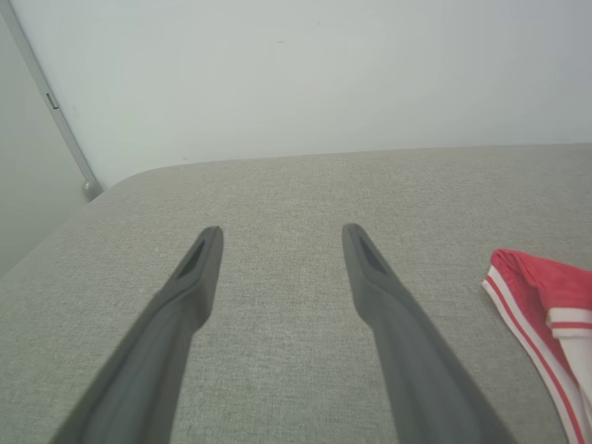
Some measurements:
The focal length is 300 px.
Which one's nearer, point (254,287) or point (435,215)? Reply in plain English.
Of point (254,287) and point (435,215), the camera is closer to point (254,287).
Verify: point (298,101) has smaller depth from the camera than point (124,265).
no
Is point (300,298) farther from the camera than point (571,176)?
no
